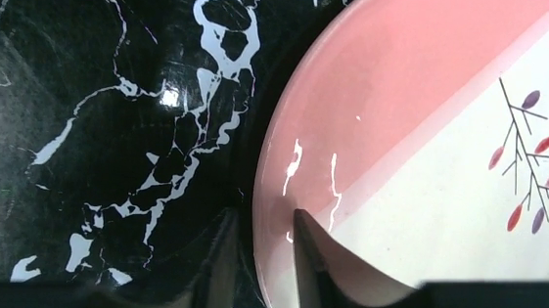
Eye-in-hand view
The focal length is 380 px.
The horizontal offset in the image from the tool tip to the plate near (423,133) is 7.0 cm to the right.
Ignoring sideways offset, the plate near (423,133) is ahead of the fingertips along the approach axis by 3.9 cm.
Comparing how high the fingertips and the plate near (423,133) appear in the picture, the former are lower.
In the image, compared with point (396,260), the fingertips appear higher.
